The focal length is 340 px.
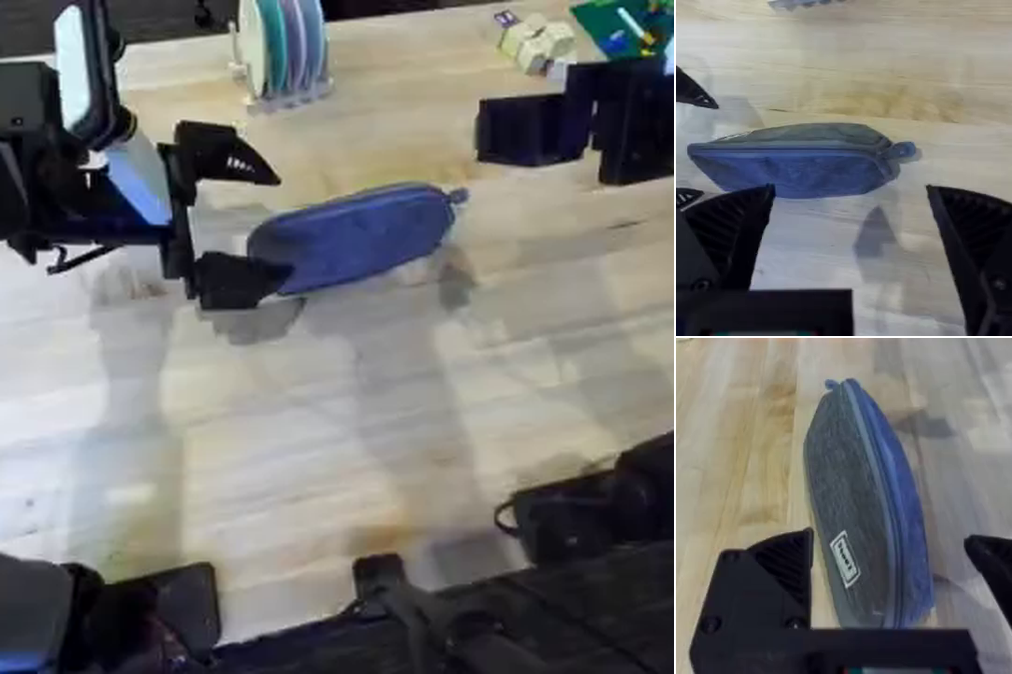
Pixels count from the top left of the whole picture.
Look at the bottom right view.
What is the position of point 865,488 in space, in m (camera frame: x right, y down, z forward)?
(0.014, -0.011, 0.223)

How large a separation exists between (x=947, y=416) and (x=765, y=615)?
338 mm

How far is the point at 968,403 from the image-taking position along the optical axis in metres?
0.398

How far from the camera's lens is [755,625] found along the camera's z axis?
0.109 meters

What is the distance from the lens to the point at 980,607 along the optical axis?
0.274 meters

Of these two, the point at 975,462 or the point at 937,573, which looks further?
the point at 975,462

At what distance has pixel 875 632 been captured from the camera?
0.103 metres

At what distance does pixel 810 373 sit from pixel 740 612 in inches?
14.94

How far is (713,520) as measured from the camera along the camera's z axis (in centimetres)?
31.6

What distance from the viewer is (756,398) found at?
0.410 metres

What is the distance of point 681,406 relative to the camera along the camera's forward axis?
1.328ft

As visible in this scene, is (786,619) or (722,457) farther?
(722,457)

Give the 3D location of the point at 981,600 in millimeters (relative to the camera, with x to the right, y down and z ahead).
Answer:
(107, 74, 276)

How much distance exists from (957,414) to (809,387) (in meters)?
0.176

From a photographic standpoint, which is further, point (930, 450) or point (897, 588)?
point (930, 450)

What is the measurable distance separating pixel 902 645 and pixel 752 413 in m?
0.356

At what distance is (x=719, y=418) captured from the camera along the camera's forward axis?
0.393 m

